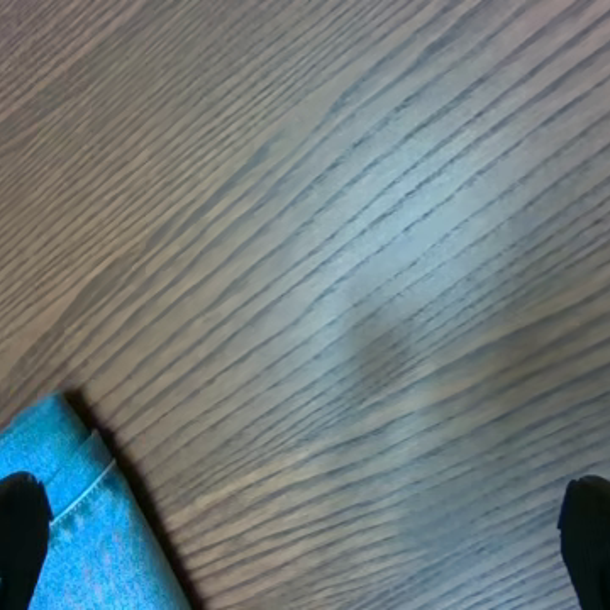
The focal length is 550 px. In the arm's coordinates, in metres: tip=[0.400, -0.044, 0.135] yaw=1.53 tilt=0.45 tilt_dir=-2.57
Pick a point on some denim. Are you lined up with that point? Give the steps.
Denim: pixel (107, 570)
Going straight down, the gripper lands at: (395, 363)
Offset right in the image ≈ -0.143 m
Offset up in the image ≈ -0.113 m
Image right, in the arm's axes = (cos(yaw), sin(yaw)) = (cos(1.53), sin(1.53)) = (0.041, 0.999)
Image up, in the arm's axes = (-sin(yaw), cos(yaw)) = (-0.999, 0.041)
Move = offset right × image right + offset up × image up = -0.143 × (0.041, 0.999) + (-0.113) × (-0.999, 0.041) = (0.107, -0.147) m
Target = tip + move = (0.400, -0.044) + (0.107, -0.147) = (0.507, -0.191) m
Length of the move = √(0.107² + (-0.147)²) = 0.182 m
Lined up (within 0.02 m)? 0.182 ≥ 0.02, so no
